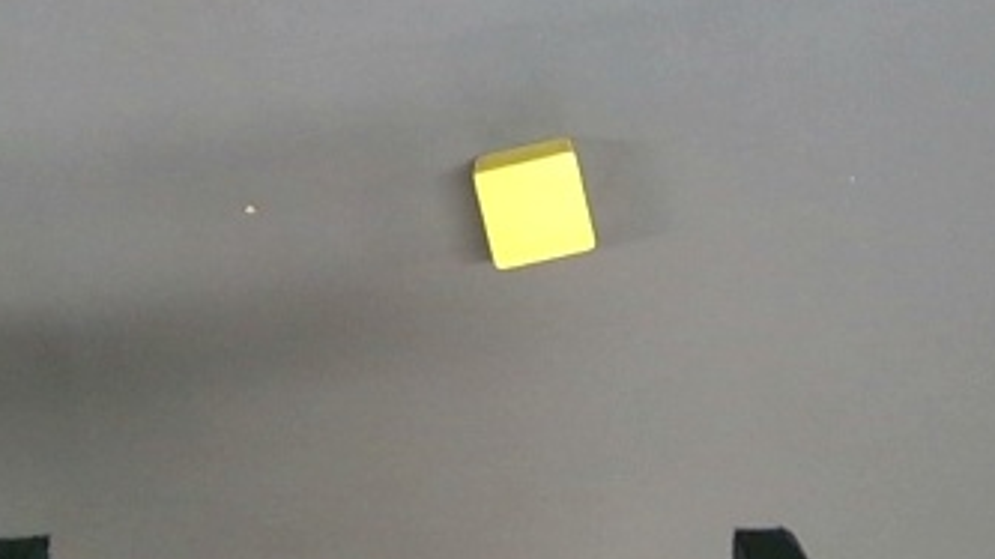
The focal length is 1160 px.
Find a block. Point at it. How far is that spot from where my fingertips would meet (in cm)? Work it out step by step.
Where the fingertips would meet: pixel (394, 554), depth ≈ 16.4 cm
Block: pixel (533, 201), depth ≈ 55.6 cm
Ahead = object depth − fingertip depth = 55.6 − 16.4 = 39.2 cm
Right of the fingertips ≈ 4.1 cm
Down from the fingertips ≈ -2.7 cm
Total distance = √(ahead² + right² + down²) = √(39.2² + 4.1² + (-2.7)²) = 39.5 cm
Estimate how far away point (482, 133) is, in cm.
59.6
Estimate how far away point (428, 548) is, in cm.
63.2
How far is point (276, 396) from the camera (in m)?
0.622
